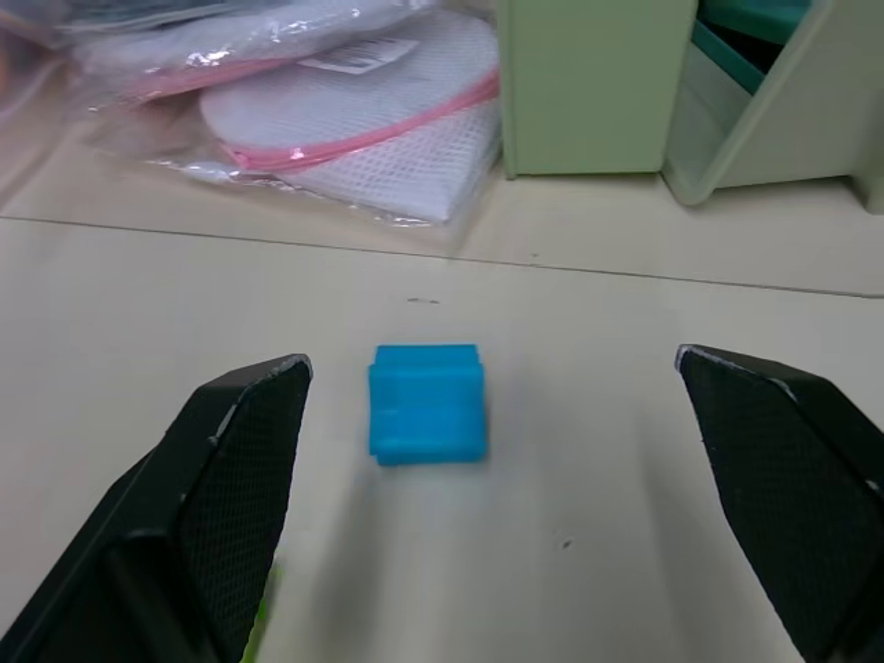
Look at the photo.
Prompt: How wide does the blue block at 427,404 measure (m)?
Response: 0.032 m.

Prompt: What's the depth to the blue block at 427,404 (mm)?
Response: 148 mm.

